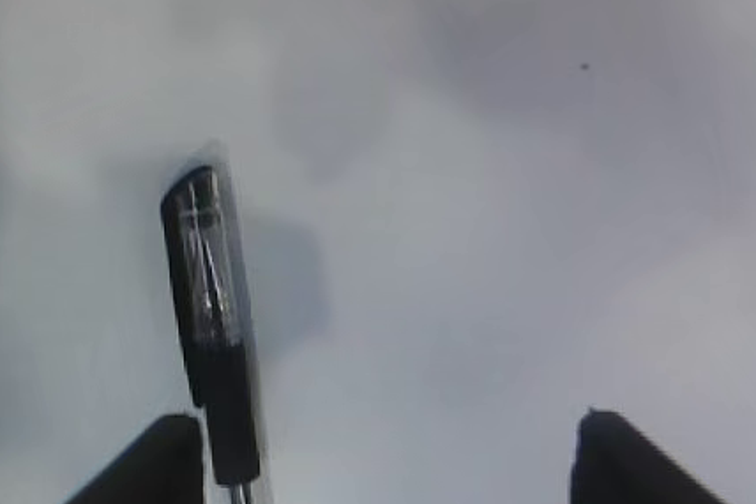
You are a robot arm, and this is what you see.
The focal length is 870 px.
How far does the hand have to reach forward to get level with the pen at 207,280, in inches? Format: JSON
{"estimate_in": 2.7}
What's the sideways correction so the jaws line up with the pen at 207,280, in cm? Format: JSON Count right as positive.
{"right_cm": -3.7}
